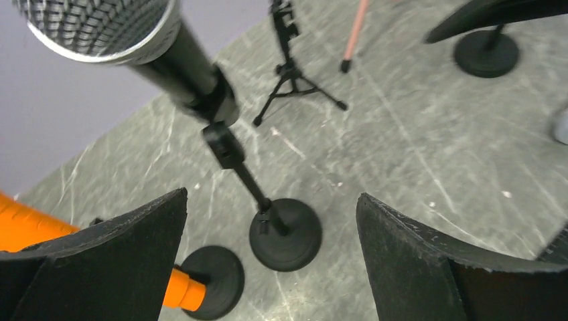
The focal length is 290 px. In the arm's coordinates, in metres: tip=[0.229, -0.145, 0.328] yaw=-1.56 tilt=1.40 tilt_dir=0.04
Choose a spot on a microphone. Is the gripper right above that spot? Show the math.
Microphone: pixel (128, 33)
Going straight down, the gripper lands at: (319, 278)
Gap right in the image ≈ -0.028 m
Gap up in the image ≈ 0.023 m
Image right, in the arm's axes = (cos(yaw), sin(yaw)) = (cos(-1.56), sin(-1.56)) = (0.011, -1.000)
Image up, in the arm's axes = (-sin(yaw), cos(yaw)) = (1.000, 0.011)
Move = gap right · image right + gap up · image up = -0.028 · (0.011, -1.000) + 0.023 · (1.000, 0.011) = (0.023, 0.028) m
Goal = tip + move = (0.229, -0.145) + (0.023, 0.028) = (0.252, -0.117) m
Distance to move = √(0.023² + 0.028²) = 0.036 m
Lined up (within 0.02 m)? 0.036 ≥ 0.02, so no
